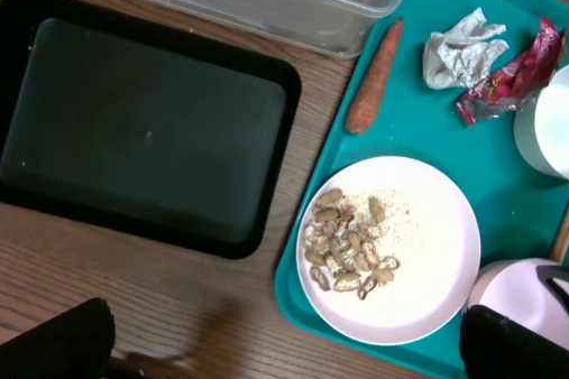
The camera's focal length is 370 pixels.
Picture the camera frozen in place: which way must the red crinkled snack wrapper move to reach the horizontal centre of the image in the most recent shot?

Left.

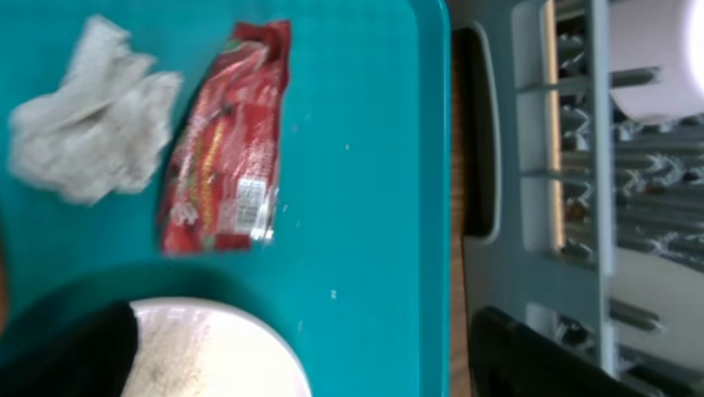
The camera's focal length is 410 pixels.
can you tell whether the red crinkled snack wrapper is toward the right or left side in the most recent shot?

Left.

